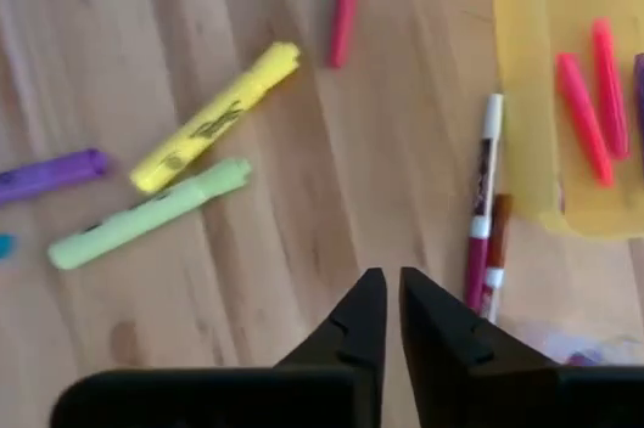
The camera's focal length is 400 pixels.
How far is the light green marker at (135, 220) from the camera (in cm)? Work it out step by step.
Real span ≈ 12.3 cm
Edge pixels: (52, 261), (248, 165)
Span in pixels = √((248 − 52)² + (261 − 165)²) = 218 px
Depth = focal length × real span / span in pixels = 400 × 12.3 / 218 = 22.6 cm
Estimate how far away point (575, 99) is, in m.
0.244
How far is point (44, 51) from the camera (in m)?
0.234
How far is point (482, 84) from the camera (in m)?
0.249
